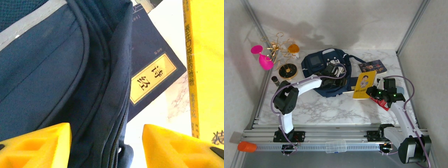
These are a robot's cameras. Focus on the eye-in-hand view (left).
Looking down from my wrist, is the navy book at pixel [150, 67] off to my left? Nope.
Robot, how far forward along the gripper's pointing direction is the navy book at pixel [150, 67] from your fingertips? 13.2 cm.
